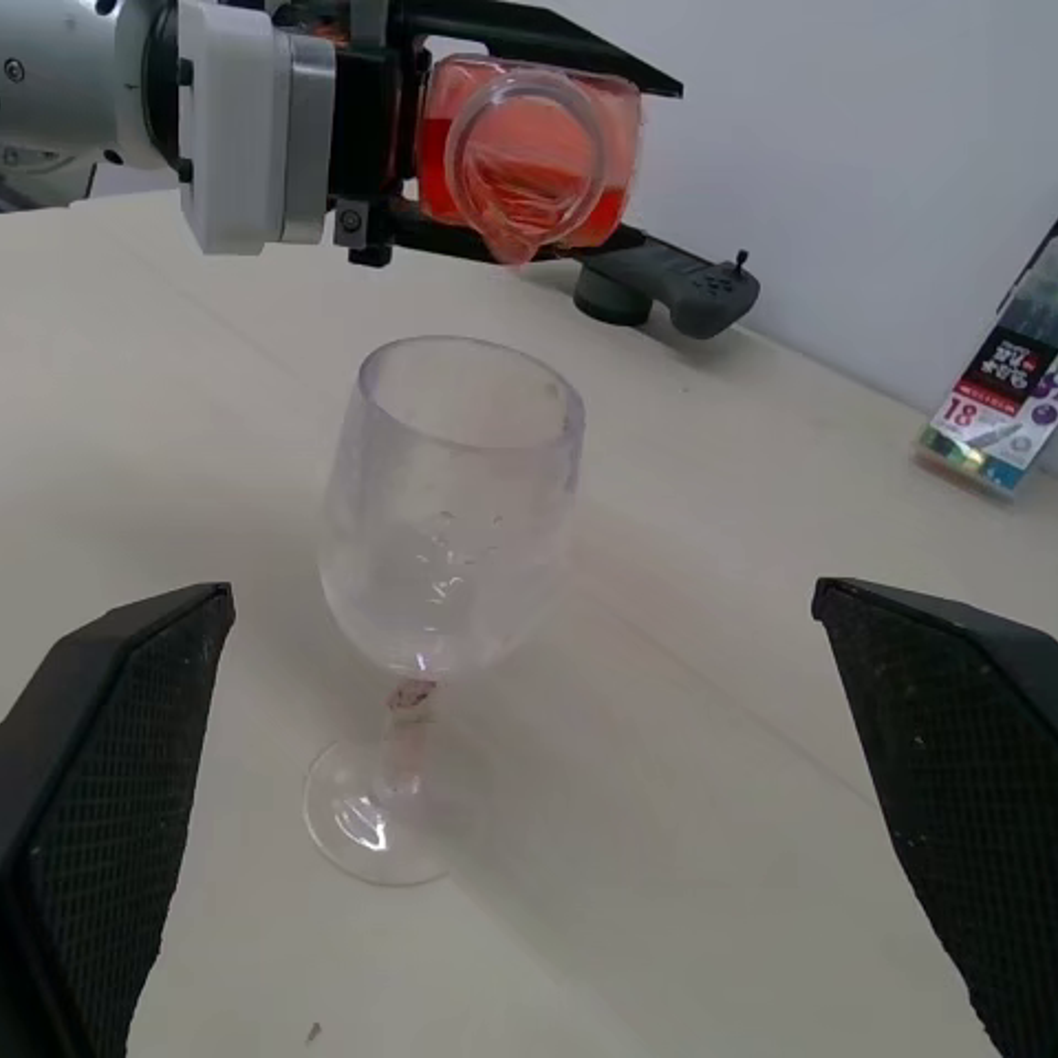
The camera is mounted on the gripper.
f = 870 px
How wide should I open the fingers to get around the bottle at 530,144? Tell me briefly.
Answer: 5.2 centimeters wide.
